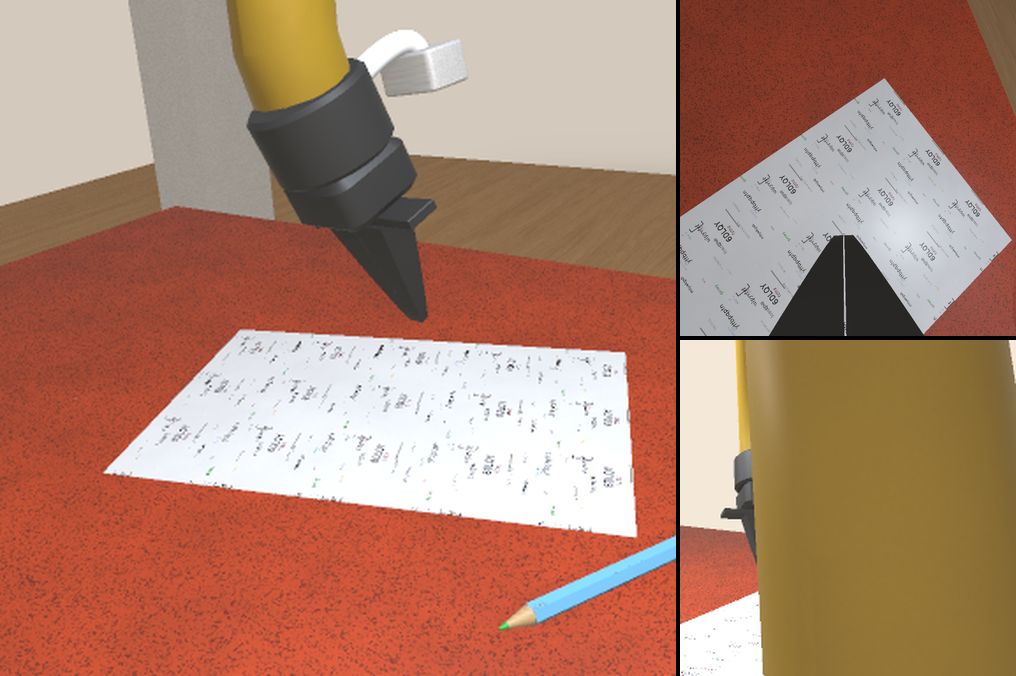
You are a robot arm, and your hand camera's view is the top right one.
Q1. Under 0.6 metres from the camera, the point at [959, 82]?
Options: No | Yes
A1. Yes

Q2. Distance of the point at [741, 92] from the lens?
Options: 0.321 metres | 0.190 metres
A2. 0.190 metres

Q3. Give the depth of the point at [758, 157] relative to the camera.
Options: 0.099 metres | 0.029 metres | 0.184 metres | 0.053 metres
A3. 0.184 metres

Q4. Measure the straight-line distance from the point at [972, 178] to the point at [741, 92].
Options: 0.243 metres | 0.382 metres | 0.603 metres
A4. 0.243 metres

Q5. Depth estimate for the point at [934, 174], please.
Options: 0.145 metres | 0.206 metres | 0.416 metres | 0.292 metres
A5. 0.206 metres

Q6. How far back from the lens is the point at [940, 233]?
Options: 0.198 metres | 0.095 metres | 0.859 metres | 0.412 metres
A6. 0.198 metres

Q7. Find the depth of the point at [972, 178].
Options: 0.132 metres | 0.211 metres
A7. 0.211 metres

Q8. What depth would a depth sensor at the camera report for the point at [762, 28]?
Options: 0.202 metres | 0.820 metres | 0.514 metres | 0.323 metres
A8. 0.202 metres

